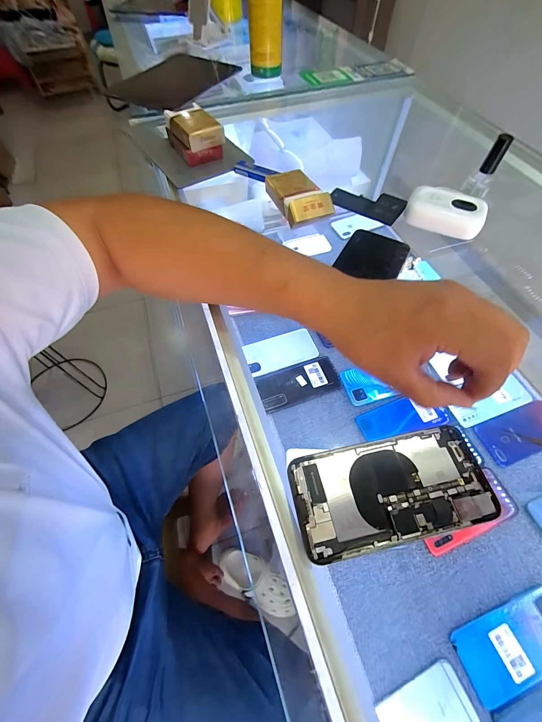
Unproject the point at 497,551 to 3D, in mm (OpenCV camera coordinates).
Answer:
(331, 279, 427)

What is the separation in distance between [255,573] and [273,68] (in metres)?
1.272

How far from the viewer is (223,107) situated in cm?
54.0

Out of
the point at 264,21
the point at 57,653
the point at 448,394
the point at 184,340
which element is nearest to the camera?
the point at 448,394

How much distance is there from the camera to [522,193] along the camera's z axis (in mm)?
804

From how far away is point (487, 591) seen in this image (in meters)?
0.404

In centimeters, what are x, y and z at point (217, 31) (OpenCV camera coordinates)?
(-13.1, -80.6, 71.6)

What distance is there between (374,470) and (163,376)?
5.330ft

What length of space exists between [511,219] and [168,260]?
102.3cm

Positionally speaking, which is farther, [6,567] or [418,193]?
[418,193]

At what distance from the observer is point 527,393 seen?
540 mm

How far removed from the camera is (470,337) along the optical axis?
178 mm

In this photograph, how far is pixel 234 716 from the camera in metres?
0.418

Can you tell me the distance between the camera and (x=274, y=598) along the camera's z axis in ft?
2.809

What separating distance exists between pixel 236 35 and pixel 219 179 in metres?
0.975

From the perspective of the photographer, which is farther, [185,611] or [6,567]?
[185,611]

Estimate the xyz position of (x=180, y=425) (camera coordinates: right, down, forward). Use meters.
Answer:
(-0.189, 0.135, 0.610)

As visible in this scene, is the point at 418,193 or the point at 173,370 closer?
the point at 418,193

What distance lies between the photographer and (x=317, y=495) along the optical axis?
0.703 feet

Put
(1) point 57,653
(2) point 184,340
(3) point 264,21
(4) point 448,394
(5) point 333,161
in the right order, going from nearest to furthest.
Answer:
(4) point 448,394
(1) point 57,653
(3) point 264,21
(5) point 333,161
(2) point 184,340

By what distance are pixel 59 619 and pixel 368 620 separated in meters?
0.363

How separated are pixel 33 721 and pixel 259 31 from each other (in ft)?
3.210

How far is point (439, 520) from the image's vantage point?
0.204 m
